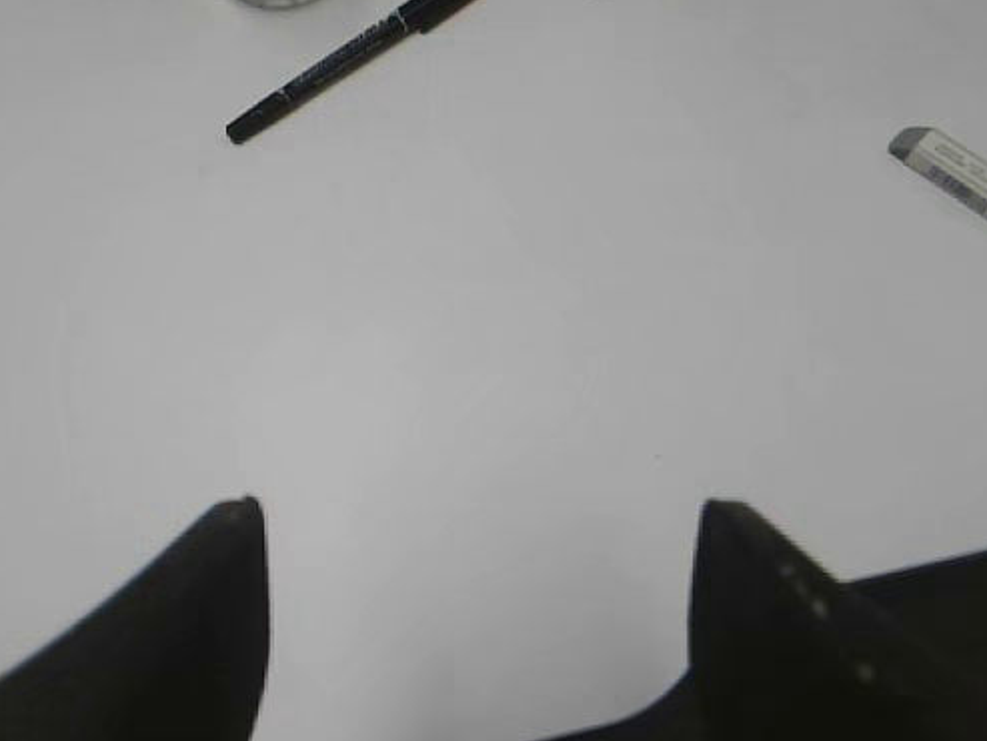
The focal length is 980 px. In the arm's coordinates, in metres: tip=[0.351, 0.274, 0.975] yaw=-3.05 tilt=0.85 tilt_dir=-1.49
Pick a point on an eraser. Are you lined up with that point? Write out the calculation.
Eraser: at (971, 181)
Going straight down, the gripper lands at: (456, 721)
Error right in the picture: about 0.201 m
Error up in the picture: about 0.199 m
Picture right, in the arm's axes = (cos(yaw), sin(yaw)) = (cos(-3.05), sin(-3.05)) = (-0.996, -0.091)
Picture up, in the arm's axes = (-sin(yaw), cos(yaw)) = (0.091, -0.996)
Move = error right * picture right + error up * picture up = 0.201 * (-0.996, -0.091) + 0.199 * (0.091, -0.996) = (-0.182, -0.216) m
Goal = tip + move = (0.351, 0.274) + (-0.182, -0.216) = (0.169, 0.058) m
Length of the move = sqrt((-0.182)^2 + (-0.216)^2) = 0.282 m
Lined up (within 0.02 m)? 0.282 >= 0.02, so no
